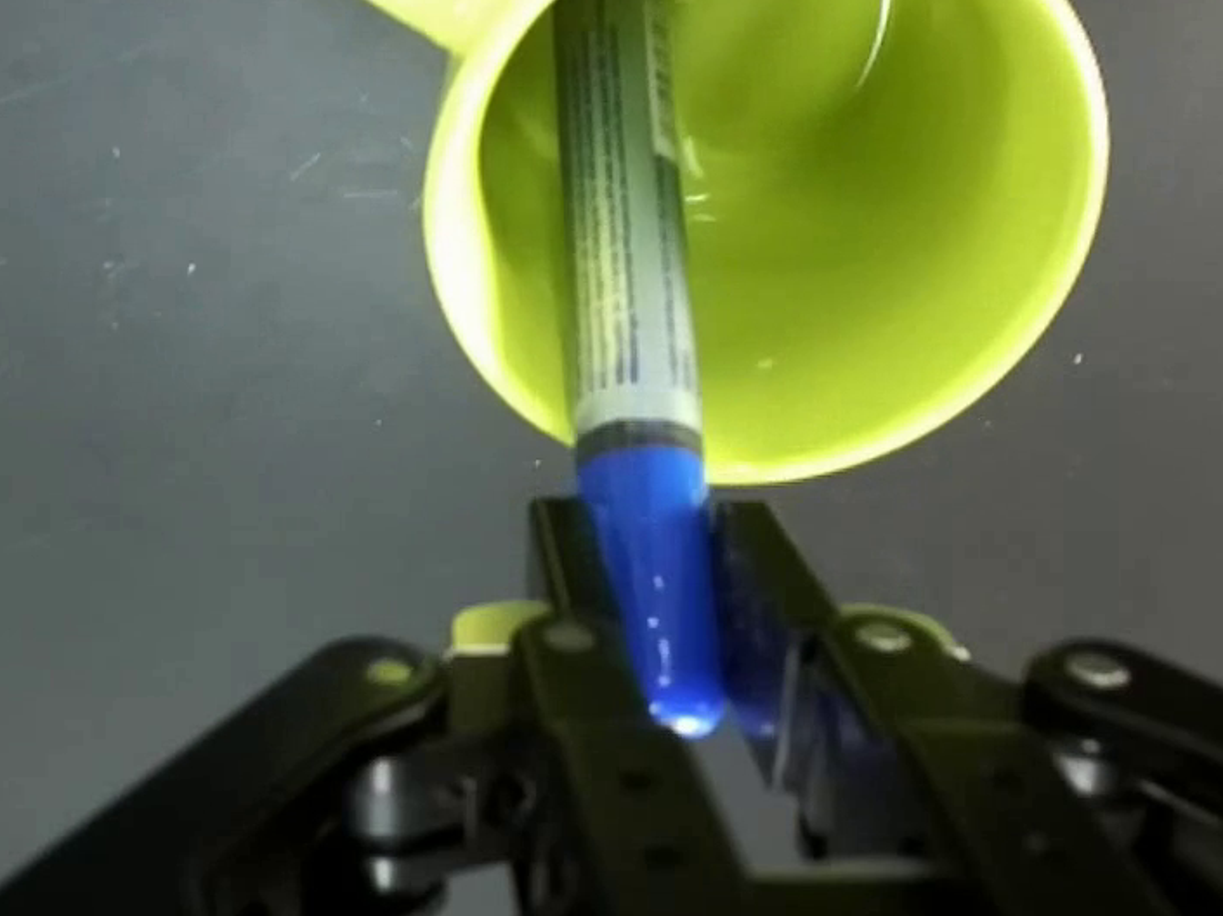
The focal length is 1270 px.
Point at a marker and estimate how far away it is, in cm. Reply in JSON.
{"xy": [630, 209], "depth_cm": 18.5}
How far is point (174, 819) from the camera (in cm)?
9.8
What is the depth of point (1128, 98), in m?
0.25
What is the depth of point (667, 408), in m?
0.17
